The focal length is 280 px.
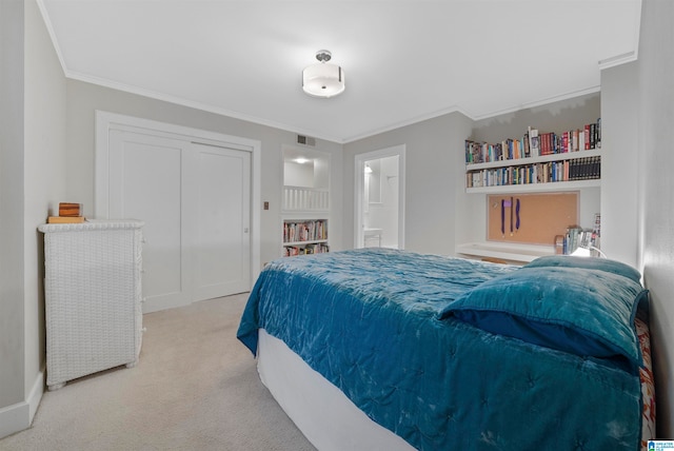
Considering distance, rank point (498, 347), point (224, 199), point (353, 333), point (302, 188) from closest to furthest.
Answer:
point (498, 347), point (353, 333), point (224, 199), point (302, 188)

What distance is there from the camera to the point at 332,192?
15.9 ft

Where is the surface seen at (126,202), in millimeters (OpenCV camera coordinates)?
(-2234, -241, 3025)

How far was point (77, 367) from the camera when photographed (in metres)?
1.86

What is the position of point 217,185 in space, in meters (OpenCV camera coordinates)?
(-1.55, -0.51, 3.68)

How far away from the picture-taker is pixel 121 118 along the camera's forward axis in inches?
116

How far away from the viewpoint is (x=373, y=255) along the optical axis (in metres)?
2.30

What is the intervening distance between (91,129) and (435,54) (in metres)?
3.31

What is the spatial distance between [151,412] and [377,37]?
9.45 ft

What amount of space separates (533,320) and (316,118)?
12.3 ft

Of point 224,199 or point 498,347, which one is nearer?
point 498,347

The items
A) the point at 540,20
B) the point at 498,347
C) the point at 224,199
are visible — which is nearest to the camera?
the point at 498,347

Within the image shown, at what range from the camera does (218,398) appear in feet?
5.70

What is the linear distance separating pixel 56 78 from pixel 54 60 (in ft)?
0.47

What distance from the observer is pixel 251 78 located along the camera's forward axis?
2.79m

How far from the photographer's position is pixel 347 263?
1.86 metres

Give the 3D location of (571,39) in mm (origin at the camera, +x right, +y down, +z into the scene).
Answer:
(1779, -1411, 2160)

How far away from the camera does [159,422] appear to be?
1.54m

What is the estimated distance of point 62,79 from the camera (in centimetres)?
255

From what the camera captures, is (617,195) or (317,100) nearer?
(617,195)

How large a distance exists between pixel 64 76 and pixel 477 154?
4436 millimetres

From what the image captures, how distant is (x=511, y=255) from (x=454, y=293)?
2515 mm

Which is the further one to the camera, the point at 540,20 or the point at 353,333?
the point at 540,20
